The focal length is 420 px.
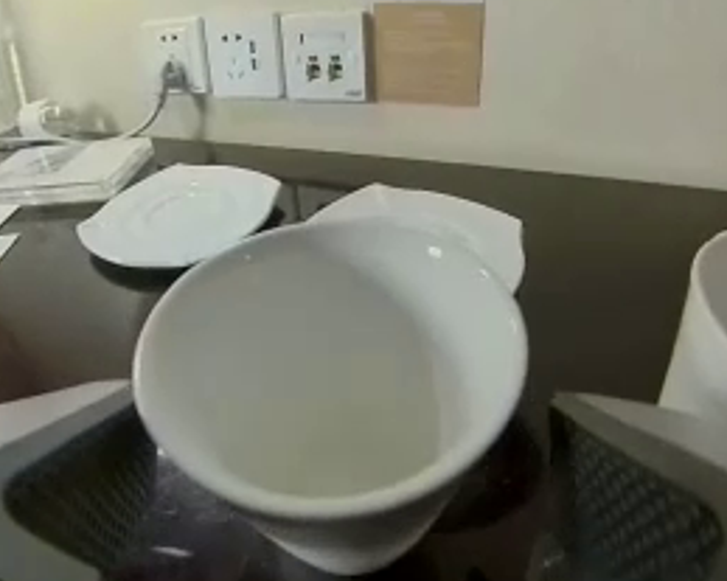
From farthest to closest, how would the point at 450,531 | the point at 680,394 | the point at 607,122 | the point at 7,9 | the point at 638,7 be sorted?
the point at 7,9 → the point at 607,122 → the point at 638,7 → the point at 450,531 → the point at 680,394

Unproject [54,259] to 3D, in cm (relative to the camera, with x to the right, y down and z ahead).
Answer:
(-22.7, -1.3, 27.3)

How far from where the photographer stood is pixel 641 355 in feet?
0.647

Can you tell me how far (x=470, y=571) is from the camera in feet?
0.445

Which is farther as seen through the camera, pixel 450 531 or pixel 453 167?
pixel 453 167

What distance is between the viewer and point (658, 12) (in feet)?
0.852

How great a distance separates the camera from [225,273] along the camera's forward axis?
0.091m

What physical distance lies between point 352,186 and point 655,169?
287 millimetres

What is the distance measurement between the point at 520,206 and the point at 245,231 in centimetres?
21.2

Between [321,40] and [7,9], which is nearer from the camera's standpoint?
[321,40]

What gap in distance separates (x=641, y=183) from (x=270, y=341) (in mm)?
391

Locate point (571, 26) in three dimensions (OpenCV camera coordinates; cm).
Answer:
(18.1, -21.5, 29.0)

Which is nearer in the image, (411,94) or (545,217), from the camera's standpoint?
(545,217)

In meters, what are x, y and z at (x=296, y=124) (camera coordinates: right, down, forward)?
(-0.073, -0.174, 0.422)

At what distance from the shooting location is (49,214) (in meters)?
0.323

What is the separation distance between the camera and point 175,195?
0.323m

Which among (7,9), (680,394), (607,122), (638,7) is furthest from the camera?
(7,9)

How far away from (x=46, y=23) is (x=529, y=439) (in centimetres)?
72.2

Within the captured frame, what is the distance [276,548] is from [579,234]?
0.264m

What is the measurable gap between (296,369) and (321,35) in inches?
14.35

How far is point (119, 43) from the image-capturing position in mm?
422

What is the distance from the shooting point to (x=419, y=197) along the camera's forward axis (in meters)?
0.305

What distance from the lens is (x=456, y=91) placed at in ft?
1.162
